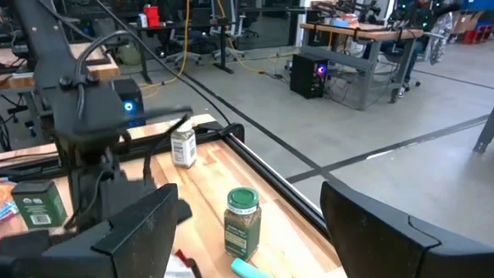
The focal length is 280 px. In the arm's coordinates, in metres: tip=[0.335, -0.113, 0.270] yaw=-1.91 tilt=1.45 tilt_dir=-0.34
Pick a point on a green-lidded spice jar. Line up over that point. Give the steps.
Green-lidded spice jar: at (241, 222)
Going straight down, the gripper lands: below the image
Gap right in the image ≈ -0.003 m
Gap up in the image ≈ 0.203 m
Image right, in the arm's axes = (cos(yaw), sin(yaw)) = (cos(-1.91), sin(-1.91)) = (-0.333, -0.943)
Image up, in the arm's axes = (-sin(yaw), cos(yaw)) = (0.943, -0.333)
Move = gap right · image right + gap up · image up = -0.003 · (-0.333, -0.943) + 0.203 · (0.943, -0.333) = (0.192, -0.065) m
Target = tip + move = (0.335, -0.113) + (0.192, -0.065) = (0.527, -0.178) m
Length of the move = √(0.192² + (-0.065)²) = 0.203 m
Already lined up (within 0.02 m)? 0.203 ≥ 0.02, so no
